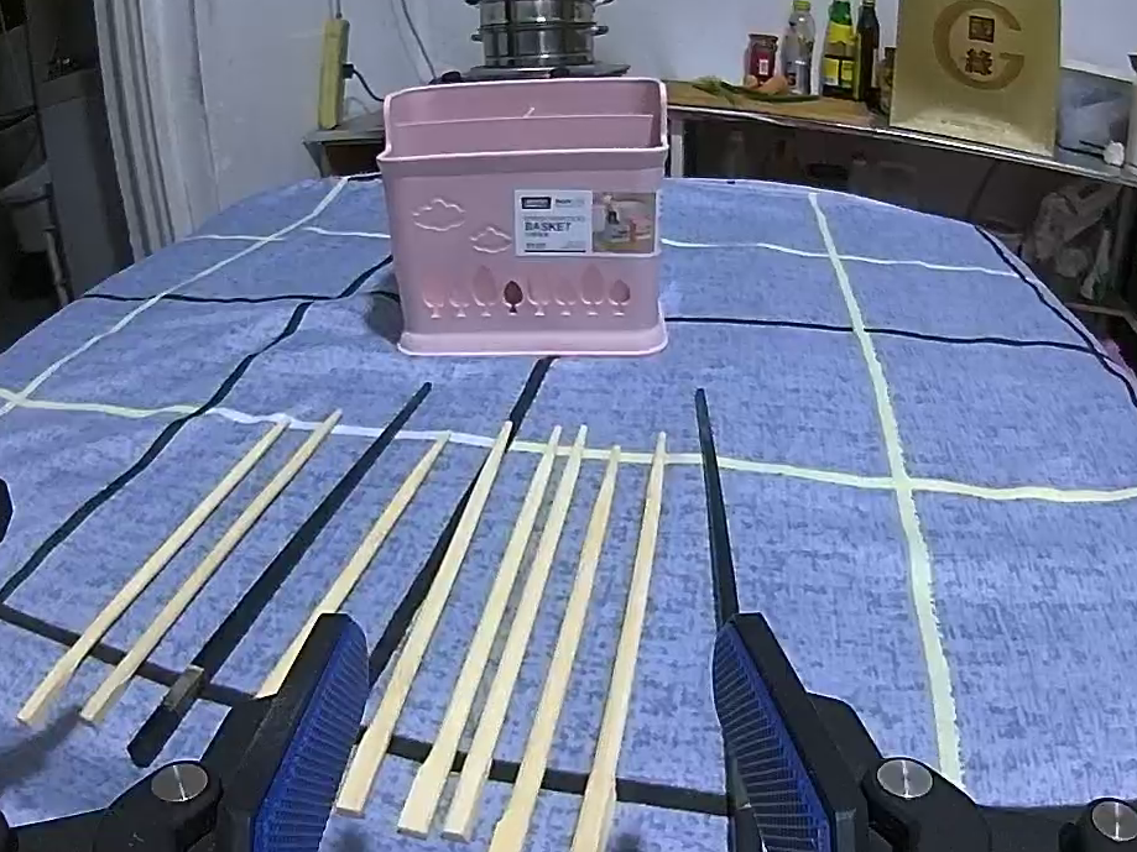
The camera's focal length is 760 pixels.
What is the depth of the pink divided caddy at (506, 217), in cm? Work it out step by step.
Physical size ≈ 13.6 cm
Opposite edges: (389, 217), (657, 217)
Size in the image = 657 - 389 = 268 px
Depth = focal length · physical size / size in the image = 760 · 13.6 / 268 = 38.6 cm
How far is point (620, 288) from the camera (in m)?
0.386
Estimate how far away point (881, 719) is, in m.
0.188
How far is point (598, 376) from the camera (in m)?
0.372
